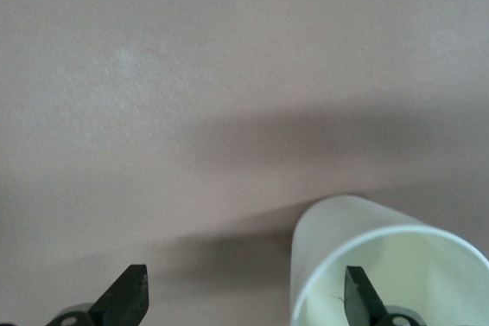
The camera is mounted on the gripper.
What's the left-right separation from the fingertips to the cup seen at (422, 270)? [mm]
right by 93 mm

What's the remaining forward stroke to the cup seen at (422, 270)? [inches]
0.5 in

